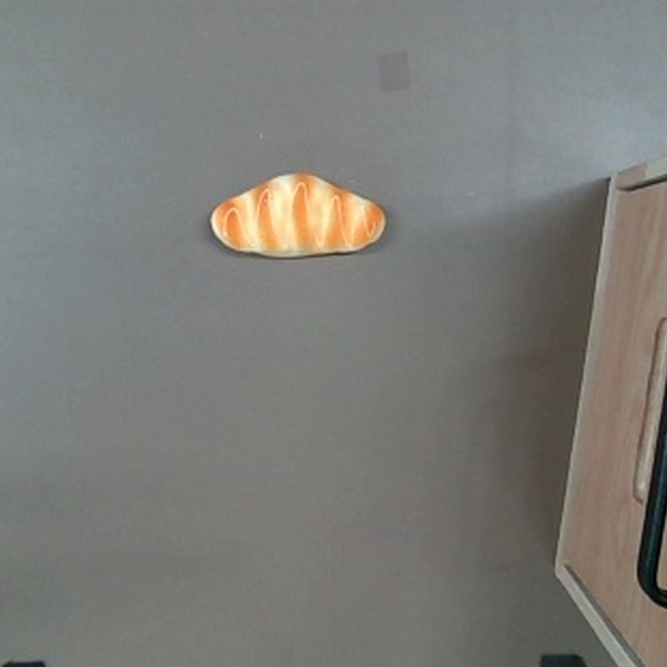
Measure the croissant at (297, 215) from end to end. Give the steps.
Actual size: about 13.4 cm
Opposite edges: (213, 215), (384, 215)
Size in the image = 384 - 213 = 171 px
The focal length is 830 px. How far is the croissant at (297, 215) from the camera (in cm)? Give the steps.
Distance = focal length * actual size / size in the image = 830 * 13.4 / 171 = 65.0 cm
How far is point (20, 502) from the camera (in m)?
0.703
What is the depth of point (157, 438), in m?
0.697
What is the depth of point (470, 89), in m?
0.667
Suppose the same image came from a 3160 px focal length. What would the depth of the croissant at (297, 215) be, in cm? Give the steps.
Distance = focal length * actual size / size in the image = 3160 * 13.4 / 171 = 247.6 cm
